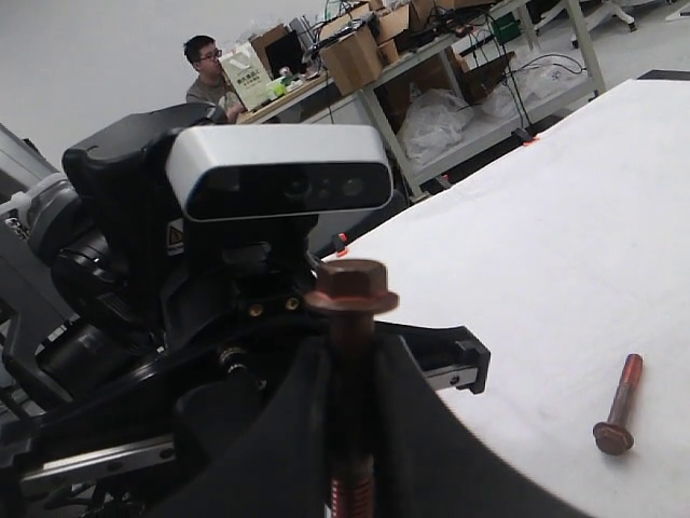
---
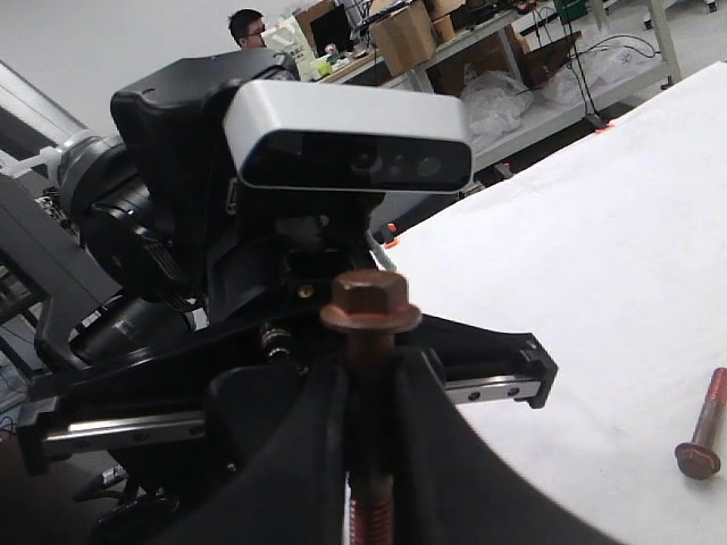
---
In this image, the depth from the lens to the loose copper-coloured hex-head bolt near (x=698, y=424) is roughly 30cm.
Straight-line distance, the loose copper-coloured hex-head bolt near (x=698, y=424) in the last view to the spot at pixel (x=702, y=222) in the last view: 20cm.
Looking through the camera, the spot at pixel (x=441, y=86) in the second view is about 266cm away.
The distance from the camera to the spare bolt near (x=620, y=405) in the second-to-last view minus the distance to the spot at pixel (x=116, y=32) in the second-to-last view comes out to -318cm.
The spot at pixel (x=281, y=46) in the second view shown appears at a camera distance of 291cm.
